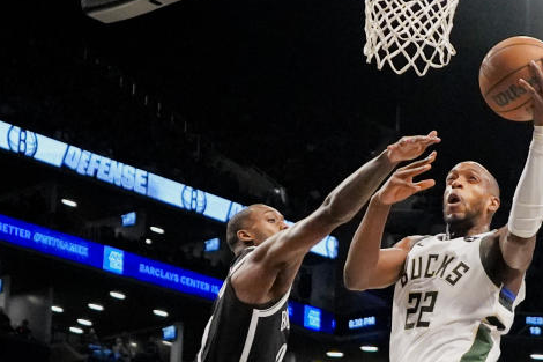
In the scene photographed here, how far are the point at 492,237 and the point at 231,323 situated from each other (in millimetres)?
1258

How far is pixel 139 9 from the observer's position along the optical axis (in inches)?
239

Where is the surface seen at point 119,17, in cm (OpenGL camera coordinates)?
(-75, 81, -629)

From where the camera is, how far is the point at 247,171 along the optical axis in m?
37.1

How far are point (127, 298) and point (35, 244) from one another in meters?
4.66

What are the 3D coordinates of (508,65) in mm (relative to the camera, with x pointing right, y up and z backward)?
(990, 484, -5136)

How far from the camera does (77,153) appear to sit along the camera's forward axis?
99.6ft

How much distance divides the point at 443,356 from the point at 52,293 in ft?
92.6

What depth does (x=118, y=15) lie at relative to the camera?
6.13 meters

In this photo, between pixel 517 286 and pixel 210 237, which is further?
pixel 210 237

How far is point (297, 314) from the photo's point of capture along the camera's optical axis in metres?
33.2

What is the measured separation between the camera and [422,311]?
506 centimetres

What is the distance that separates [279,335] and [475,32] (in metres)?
22.5

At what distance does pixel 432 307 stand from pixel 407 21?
2726mm

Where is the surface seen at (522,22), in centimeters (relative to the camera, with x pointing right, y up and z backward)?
(543, 343, -2658)

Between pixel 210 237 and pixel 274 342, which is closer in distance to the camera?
pixel 274 342

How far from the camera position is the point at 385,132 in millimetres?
37084

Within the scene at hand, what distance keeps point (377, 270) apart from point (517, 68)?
3.38 feet

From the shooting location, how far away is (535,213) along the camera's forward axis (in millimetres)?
4772

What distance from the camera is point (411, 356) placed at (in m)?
5.00
